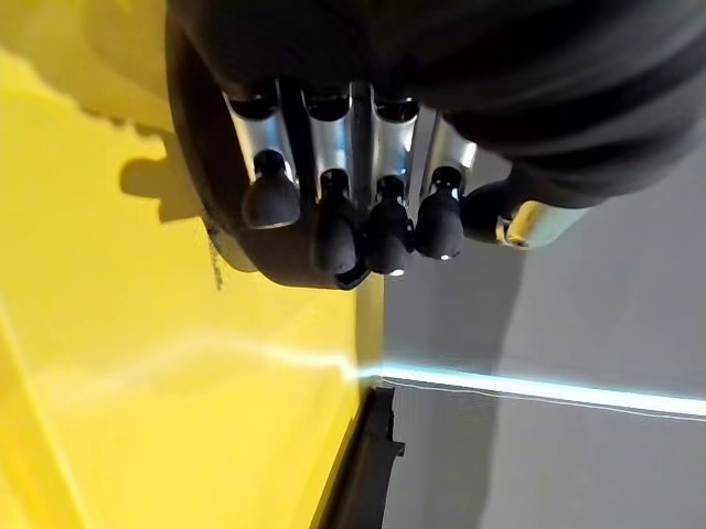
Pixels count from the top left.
Q: Which of the spot at x=591, y=401 and the spot at x=199, y=79 is at the greater distance from the camera?
A: the spot at x=591, y=401
Q: distance from camera to the spot at x=162, y=352, in mm?
A: 121 mm
Q: Could you figure out which of the spot at x=680, y=321 and the spot at x=392, y=248 is farther away?
A: the spot at x=680, y=321
Q: Looking at this photo, what's the depth of the spot at x=466, y=359, in mm?
A: 830 mm
Q: What's the camera's distance to the spot at x=655, y=434, in mm?
A: 836 mm
